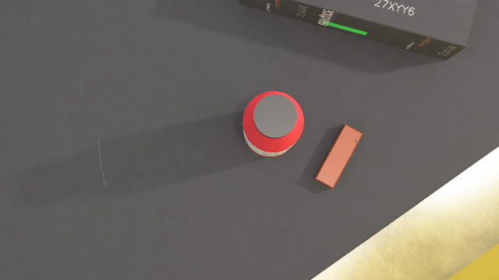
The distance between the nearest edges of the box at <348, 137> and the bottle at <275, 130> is 3.1 centimetres.
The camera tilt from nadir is 4°.
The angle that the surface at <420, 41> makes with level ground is 90°.
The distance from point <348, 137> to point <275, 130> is 13.0 centimetres.
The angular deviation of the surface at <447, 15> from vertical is 90°.
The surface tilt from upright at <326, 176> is 90°.
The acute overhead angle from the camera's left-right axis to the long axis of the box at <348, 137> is 61°.
